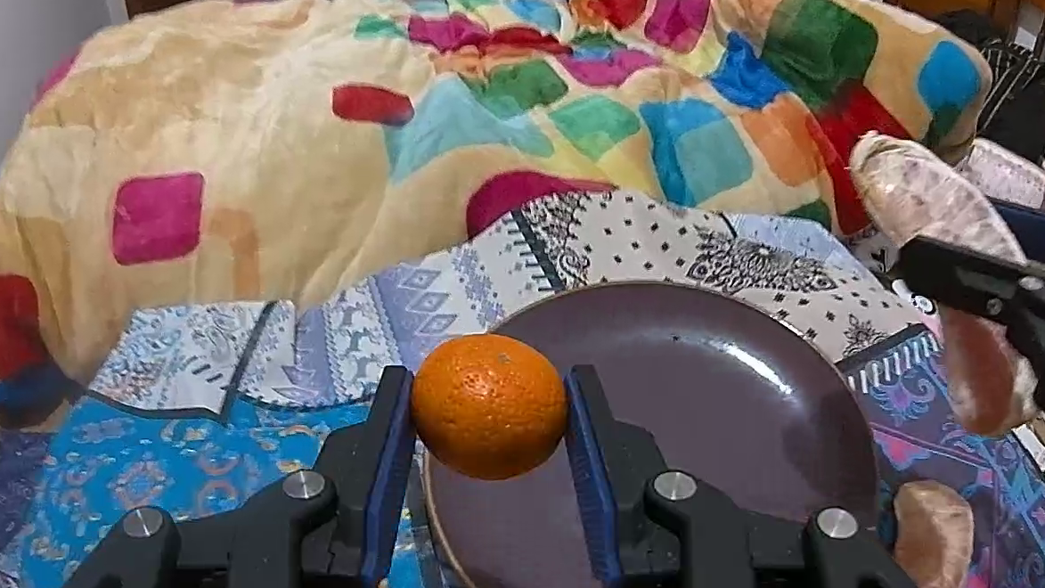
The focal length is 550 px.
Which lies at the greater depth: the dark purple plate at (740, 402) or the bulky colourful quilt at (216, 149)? the bulky colourful quilt
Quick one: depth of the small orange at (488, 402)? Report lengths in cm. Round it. ~10 cm
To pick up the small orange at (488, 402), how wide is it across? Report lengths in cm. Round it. ~3 cm
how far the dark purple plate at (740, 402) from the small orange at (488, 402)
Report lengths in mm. ~178 mm
